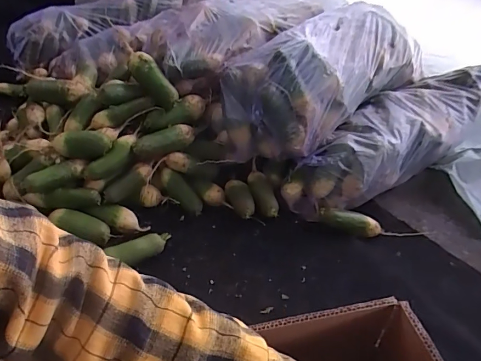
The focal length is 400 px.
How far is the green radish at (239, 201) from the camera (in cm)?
108.1
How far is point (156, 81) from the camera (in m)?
1.038
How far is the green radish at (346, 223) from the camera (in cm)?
102.1
